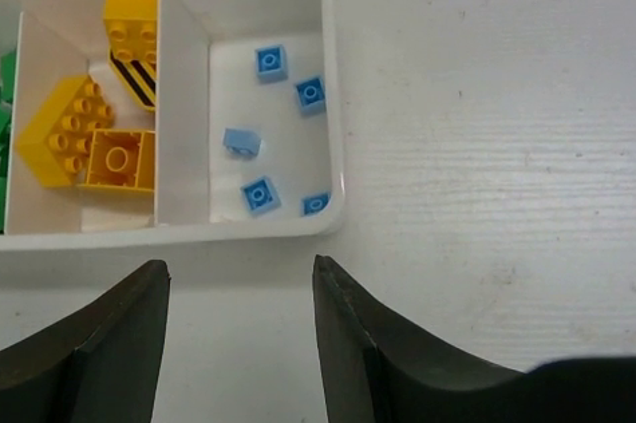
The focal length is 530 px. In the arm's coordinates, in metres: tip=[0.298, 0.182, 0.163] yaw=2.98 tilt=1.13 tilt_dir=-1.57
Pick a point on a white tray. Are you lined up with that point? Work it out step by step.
White tray: at (330, 38)
Spot straight below the gripper: (333, 294)
Offset right in the picture ≈ 0.022 m
Offset up in the picture ≈ 0.091 m
Picture right, in the arm's axes = (cos(yaw), sin(yaw)) = (cos(2.98), sin(2.98)) = (-0.987, 0.161)
Picture up, in the arm's axes = (-sin(yaw), cos(yaw)) = (-0.161, -0.987)
Move = offset right · picture right + offset up · picture up = 0.022 · (-0.987, 0.161) + 0.091 · (-0.161, -0.987) = (-0.036, -0.086) m
New position = tip + move = (0.298, 0.182) + (-0.036, -0.086) = (0.262, 0.096) m
Length of the move = √((-0.036)² + (-0.086)²) = 0.093 m
Lined up (within 0.02 m)? 0.093 ≥ 0.02, so no
